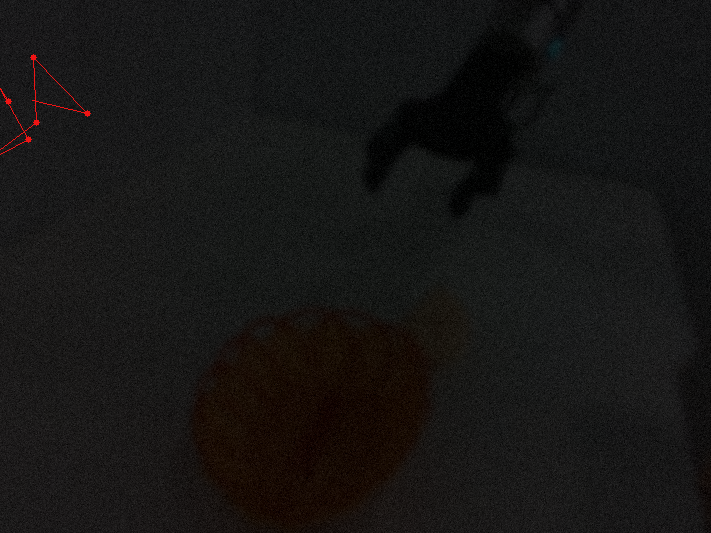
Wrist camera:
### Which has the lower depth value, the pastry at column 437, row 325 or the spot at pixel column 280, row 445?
spot at pixel column 280, row 445

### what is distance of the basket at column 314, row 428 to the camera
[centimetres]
43.2

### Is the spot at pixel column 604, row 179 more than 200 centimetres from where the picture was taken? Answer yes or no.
No

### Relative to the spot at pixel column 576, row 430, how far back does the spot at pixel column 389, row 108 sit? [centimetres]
47.6

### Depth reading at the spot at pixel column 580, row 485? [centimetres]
42.6

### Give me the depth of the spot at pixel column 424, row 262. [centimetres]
66.0

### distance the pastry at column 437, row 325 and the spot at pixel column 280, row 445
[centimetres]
14.9

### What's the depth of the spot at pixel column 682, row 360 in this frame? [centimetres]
56.3

